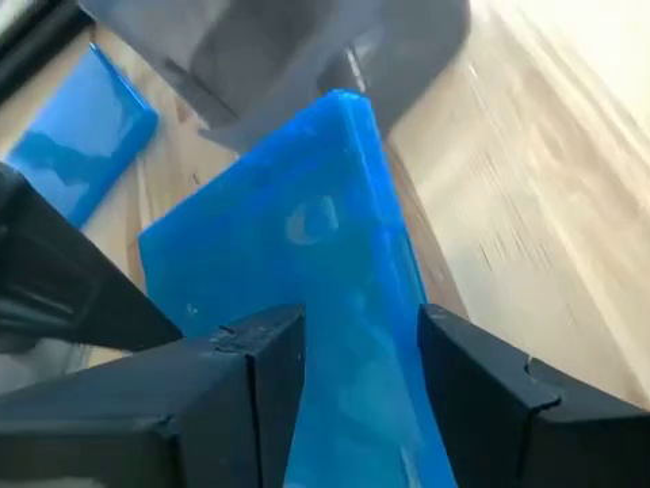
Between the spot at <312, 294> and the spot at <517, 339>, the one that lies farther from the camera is the spot at <517, 339>.
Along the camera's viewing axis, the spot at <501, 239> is 17.7 cm out.
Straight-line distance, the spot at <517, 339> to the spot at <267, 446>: 12.6 cm.
